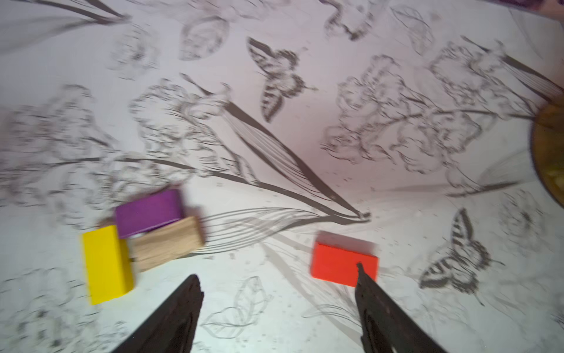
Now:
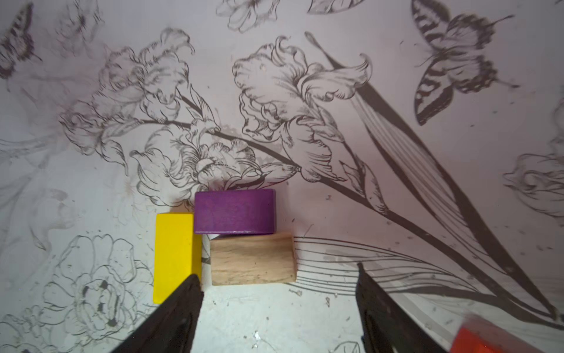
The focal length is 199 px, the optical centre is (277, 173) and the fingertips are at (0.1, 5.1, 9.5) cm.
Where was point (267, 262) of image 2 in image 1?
[178, 241]
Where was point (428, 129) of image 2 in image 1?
[273, 124]
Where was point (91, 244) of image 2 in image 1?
[23, 283]
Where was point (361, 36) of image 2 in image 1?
[221, 72]
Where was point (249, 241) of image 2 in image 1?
[162, 230]
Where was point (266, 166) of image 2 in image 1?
[170, 174]
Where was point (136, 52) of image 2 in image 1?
[37, 108]
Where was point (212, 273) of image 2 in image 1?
[139, 264]
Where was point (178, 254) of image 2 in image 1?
[106, 260]
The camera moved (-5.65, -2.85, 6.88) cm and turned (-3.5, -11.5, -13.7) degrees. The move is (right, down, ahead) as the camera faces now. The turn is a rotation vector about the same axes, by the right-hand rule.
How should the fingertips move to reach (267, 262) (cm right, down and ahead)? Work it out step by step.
Same point in image 1: (178, 241)
Lens distortion: small
Without the rotation = (178, 241) rotated by (3.5, 11.5, 13.7) degrees = (214, 205)
Disparity in y = 205 - 262 = -57 px
Pixels from centre = 205 - 173 = 32 px
Depth = (focal length * move down - pixels from centre * move ahead) / disparity = (199 * (-2.85) - 32 * 6.88) / (-57) = (-567.15 - 220.16) / (-57) = -787.31 / (-57) = 13.8 cm
Right of the camera ~ -0.7 cm
Down from the camera ~ 5.8 cm
From the fingertips = (right, down, depth) - fingertips = (-0.7, 5.8, 13.8) - (0.1, 5.1, 9.5) = (-0.8, 0.7, 4.3) cm
Would the fingertips close on that exact spot? no
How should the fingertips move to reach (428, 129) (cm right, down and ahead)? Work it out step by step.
Same point in image 1: (273, 124)
Lens distortion: small
Without the rotation = (273, 124) rotated by (3.5, 11.5, 13.7) degrees = (327, 115)
Disparity in x = 327 - 428 = -101 px
Pixels from centre = 327 - 277 = 50 px
Depth = (focal length * move right - pixels from centre * move ahead) / disparity = (199 * (-5.65) - 50 * 6.88) / (-101) = (-1124.35 - 344) / (-101) = -1468.35 / (-101) = 14.5 cm
Right of the camera ~ 11.1 cm
Down from the camera ~ -3.0 cm
From the fingertips = (right, down, depth) - fingertips = (11.1, -3.0, 14.5) - (0.1, 5.1, 9.5) = (11.0, -8.1, 5.0) cm
Would the fingertips close on that exact spot? no
